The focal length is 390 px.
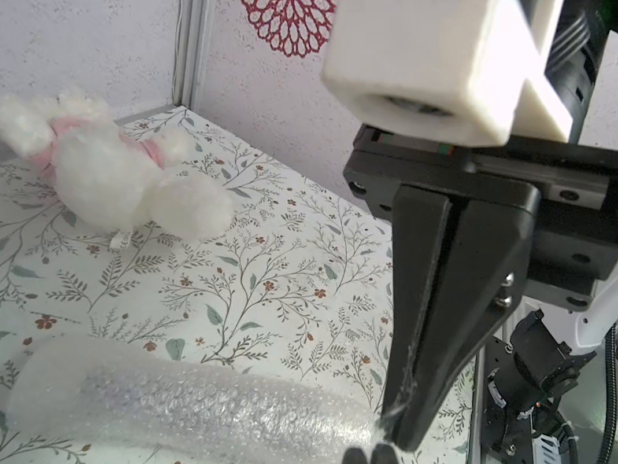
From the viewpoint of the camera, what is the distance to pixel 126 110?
792 millimetres

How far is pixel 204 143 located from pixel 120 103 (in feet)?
0.501

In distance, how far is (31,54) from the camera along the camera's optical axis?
0.599 meters

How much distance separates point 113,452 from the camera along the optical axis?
361 millimetres

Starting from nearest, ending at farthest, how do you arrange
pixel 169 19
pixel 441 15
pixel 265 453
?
pixel 441 15 < pixel 265 453 < pixel 169 19

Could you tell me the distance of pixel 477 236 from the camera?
0.393 ft

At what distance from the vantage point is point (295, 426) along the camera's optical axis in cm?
36.1

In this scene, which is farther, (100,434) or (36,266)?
(36,266)

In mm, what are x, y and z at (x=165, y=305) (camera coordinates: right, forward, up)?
(-161, 486, -81)

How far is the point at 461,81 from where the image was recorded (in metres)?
0.059

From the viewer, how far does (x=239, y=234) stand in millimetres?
611

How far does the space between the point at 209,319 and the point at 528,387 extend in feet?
1.328

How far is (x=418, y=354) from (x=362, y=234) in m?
0.575

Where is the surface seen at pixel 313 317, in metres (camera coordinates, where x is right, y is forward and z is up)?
(0.009, 0.528, -0.109)

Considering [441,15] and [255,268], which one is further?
[255,268]

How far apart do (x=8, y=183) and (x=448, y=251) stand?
610mm

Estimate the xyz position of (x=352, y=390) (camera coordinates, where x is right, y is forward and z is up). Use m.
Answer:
(0.055, 0.460, -0.180)

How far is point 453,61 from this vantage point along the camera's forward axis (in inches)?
2.36

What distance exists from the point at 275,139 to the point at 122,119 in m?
0.282

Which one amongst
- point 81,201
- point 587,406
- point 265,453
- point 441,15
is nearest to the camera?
point 441,15

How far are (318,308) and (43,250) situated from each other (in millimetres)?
324

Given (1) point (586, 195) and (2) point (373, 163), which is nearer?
(1) point (586, 195)

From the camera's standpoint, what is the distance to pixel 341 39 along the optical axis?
0.073m
